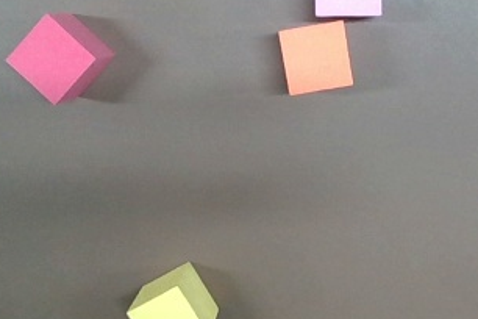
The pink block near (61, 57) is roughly 0.070 m across.
